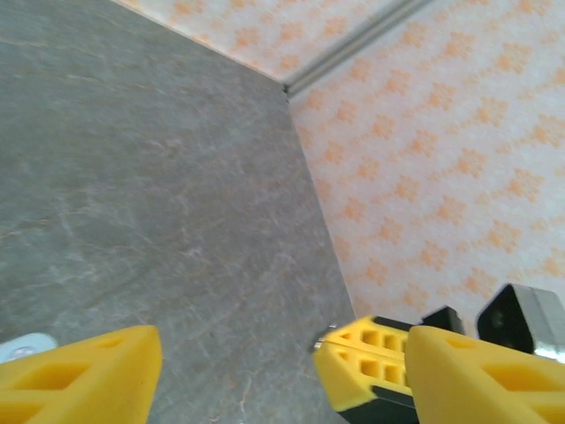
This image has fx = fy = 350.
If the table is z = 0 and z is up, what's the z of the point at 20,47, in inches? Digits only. 0.0
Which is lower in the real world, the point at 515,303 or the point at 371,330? point at 371,330
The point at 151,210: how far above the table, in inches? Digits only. 0.0
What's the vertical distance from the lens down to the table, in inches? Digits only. 13.6
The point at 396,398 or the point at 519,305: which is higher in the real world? point at 519,305
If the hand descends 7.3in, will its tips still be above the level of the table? yes
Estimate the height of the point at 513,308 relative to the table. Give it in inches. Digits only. 12.5
